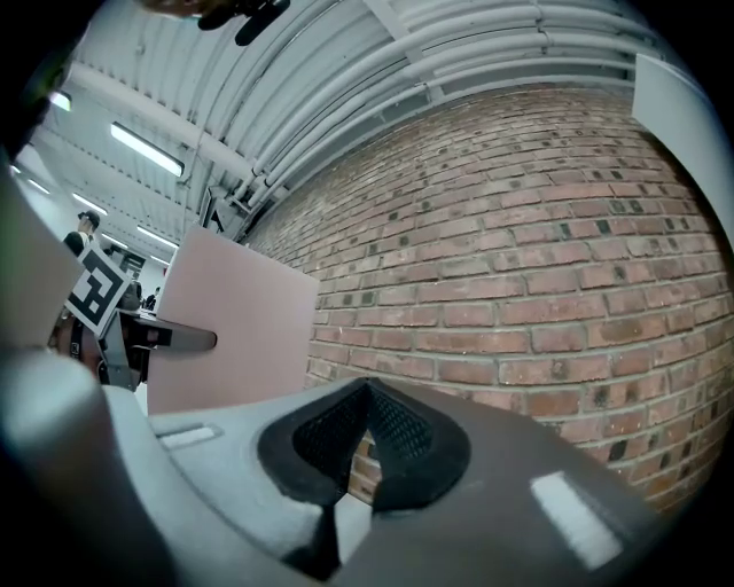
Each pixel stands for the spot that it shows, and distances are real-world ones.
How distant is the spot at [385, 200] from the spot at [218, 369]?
About 71.6 cm
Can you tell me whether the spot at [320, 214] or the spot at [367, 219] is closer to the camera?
The spot at [367, 219]
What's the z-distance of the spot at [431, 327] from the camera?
About 38.9 cm
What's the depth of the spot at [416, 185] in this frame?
About 57.2 cm
